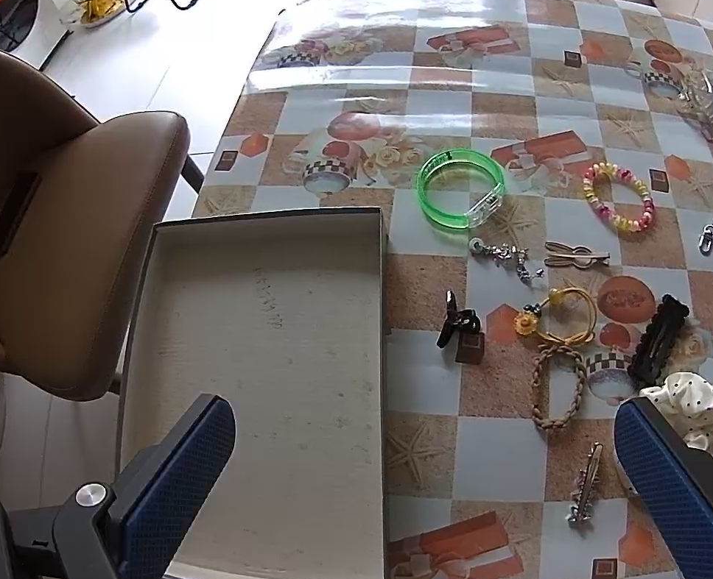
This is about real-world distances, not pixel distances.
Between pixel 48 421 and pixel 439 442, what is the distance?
3.851ft

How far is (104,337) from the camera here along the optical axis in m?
0.556

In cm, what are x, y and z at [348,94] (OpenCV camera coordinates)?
(-1.3, -20.6, 45.2)

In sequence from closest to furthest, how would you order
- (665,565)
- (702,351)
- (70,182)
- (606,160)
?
(665,565)
(702,351)
(606,160)
(70,182)

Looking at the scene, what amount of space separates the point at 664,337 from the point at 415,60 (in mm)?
379

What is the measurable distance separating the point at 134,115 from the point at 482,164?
2.072 ft

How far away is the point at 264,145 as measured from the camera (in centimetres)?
44.4

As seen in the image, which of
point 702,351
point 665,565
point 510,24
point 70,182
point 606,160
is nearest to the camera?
point 665,565

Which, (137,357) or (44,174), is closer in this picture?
(137,357)

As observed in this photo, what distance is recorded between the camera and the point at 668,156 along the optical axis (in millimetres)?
362

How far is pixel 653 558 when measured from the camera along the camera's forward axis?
0.239 m

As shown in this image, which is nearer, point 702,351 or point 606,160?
point 702,351

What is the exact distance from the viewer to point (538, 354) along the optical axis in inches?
12.62

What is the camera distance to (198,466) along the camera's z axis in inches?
3.79

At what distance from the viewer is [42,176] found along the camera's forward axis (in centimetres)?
68.7

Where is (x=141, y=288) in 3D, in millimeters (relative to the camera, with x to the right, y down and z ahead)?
(-188, 1, 365)

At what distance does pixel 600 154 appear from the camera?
0.375 meters

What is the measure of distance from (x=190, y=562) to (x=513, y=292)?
34.0 cm

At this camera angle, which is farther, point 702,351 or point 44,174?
point 44,174

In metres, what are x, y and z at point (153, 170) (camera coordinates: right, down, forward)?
(-0.320, -0.178, 0.641)

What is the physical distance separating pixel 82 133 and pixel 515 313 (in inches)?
32.21

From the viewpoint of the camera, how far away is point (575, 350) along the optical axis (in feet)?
1.036

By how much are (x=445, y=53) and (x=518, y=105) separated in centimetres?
11.0
